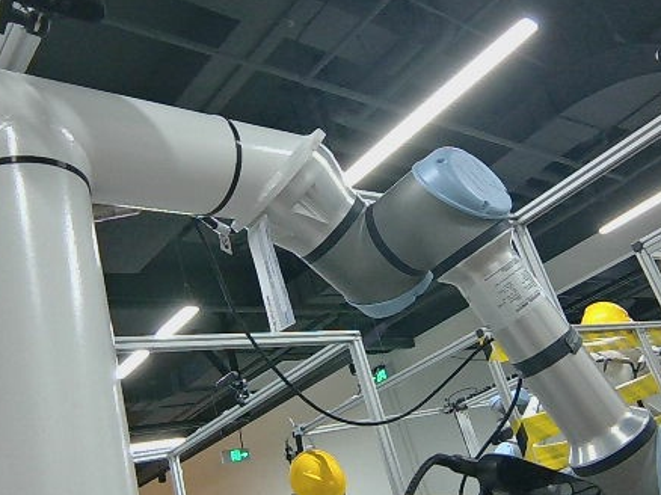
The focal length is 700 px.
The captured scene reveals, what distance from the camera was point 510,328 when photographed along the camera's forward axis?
863 mm

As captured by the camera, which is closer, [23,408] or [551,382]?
[23,408]

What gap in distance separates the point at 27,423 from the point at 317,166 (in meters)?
0.450

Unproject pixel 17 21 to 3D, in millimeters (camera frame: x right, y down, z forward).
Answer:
(-259, -187, 593)

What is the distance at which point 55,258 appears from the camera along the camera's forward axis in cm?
61.5

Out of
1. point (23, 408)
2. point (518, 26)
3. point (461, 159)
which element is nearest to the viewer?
point (23, 408)

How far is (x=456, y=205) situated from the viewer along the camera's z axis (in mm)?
812

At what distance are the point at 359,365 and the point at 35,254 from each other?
1.450m

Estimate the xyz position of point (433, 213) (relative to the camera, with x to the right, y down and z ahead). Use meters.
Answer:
(0.124, -0.041, 0.831)

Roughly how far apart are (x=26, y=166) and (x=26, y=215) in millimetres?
47

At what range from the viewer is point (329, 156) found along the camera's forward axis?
90.5 cm

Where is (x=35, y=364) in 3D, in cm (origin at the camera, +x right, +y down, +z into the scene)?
(-23.6, 9.4, 57.1)

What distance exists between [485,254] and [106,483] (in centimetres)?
49.8

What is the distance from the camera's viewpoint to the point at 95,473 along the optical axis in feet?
1.834

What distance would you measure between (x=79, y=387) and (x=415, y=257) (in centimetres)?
42.9

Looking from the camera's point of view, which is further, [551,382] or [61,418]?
[551,382]

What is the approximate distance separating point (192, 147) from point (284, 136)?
14.8cm

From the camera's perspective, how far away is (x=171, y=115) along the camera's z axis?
783 millimetres

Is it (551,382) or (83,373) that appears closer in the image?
(83,373)

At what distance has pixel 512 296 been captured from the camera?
855 millimetres

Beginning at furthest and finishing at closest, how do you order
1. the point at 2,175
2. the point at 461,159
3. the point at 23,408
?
the point at 461,159
the point at 2,175
the point at 23,408

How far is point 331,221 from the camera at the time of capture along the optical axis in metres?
0.882

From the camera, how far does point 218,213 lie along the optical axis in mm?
840
